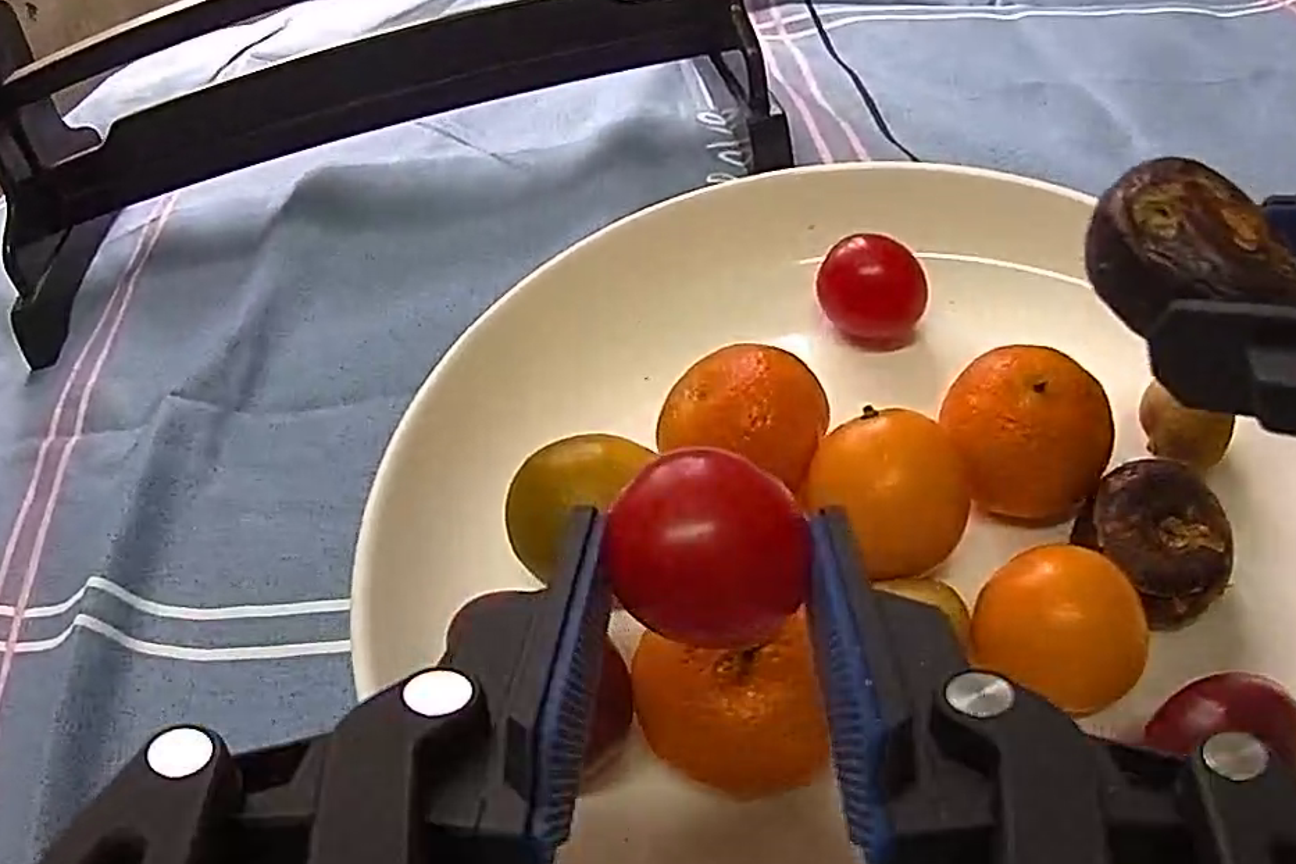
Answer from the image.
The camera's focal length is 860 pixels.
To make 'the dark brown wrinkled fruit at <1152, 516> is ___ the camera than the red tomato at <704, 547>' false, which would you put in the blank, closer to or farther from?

closer to

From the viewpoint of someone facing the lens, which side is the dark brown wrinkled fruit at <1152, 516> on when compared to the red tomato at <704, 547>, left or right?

left

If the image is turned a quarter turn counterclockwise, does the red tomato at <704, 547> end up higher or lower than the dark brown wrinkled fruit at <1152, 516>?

lower

